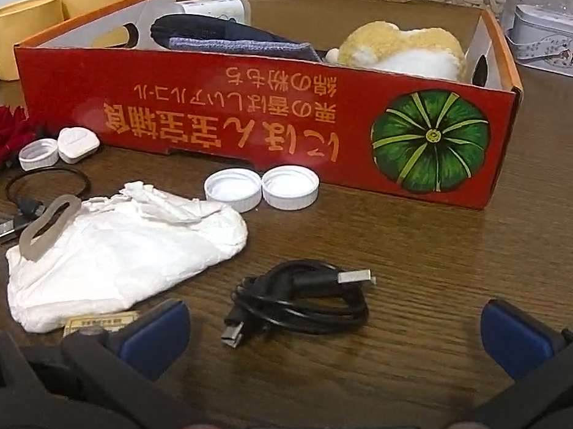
### If this photo were flipped vertically, which side of the yellow plush toy would the white bottle cap @ (288, 187) appear on, left or right?
left

### Scanning the picture right to left like Arabic text, which would you reach first, the white bottle cap @ (288, 187) or the yellow plush toy?
the yellow plush toy

